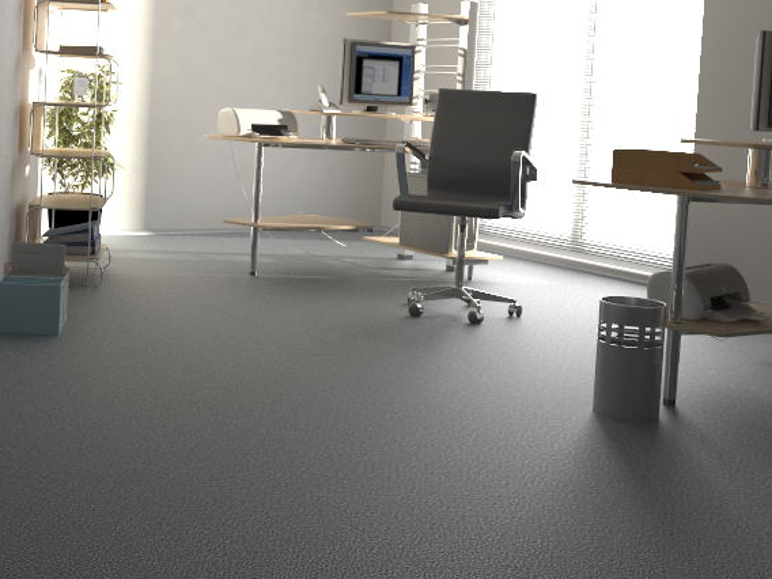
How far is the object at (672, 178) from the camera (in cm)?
421.1
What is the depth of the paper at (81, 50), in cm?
617.1
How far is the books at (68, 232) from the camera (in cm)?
611.2
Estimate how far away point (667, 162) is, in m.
4.177
